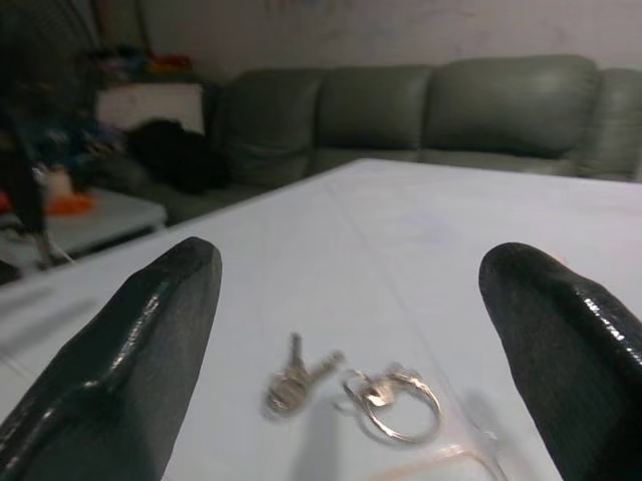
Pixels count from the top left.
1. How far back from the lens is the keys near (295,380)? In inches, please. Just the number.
9.2
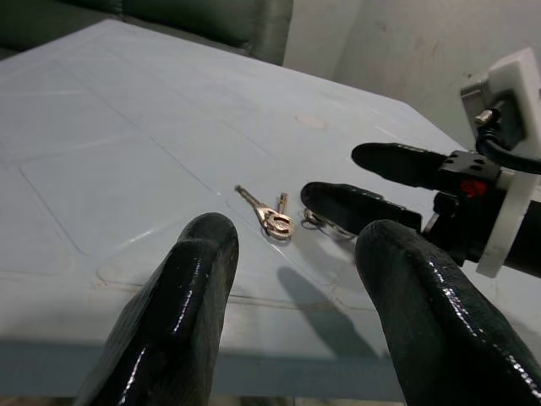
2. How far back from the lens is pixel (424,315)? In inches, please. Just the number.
2.6
